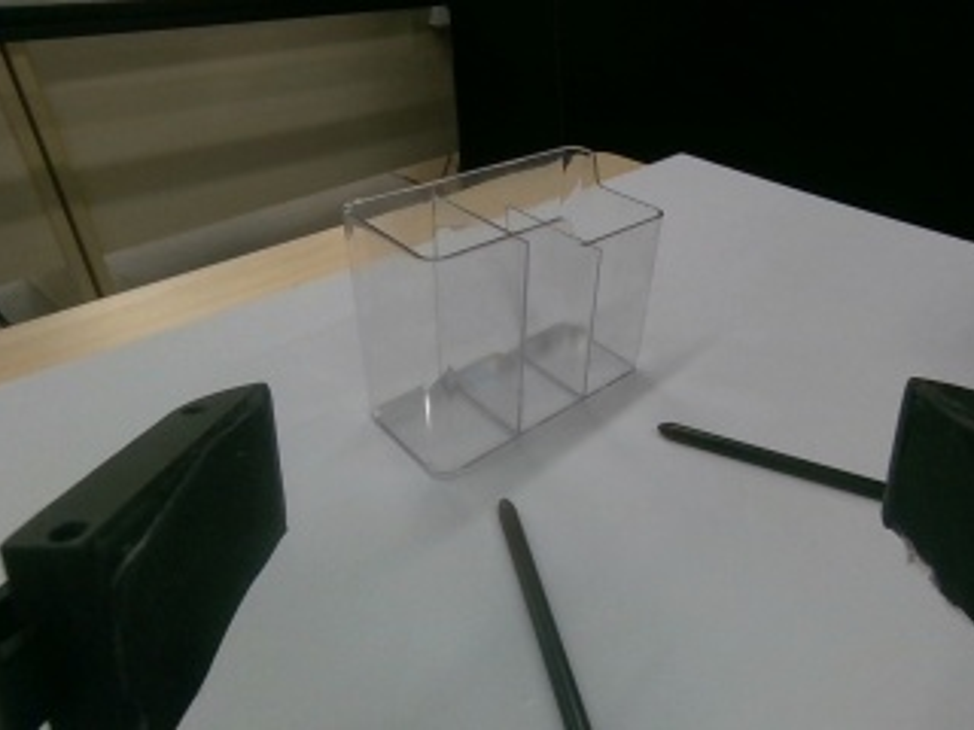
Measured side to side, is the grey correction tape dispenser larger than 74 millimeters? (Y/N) Not in view.
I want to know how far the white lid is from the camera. Can't see any white lid.
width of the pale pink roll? Not in frame.
Point to the organizer. (506,305)
